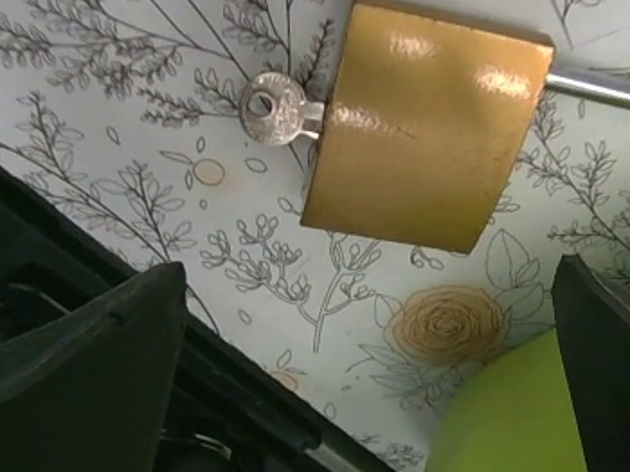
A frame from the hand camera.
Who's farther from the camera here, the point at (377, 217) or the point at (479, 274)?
The point at (479, 274).
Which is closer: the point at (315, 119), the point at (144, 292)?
The point at (144, 292).
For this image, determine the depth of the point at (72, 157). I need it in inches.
8.1 inches.
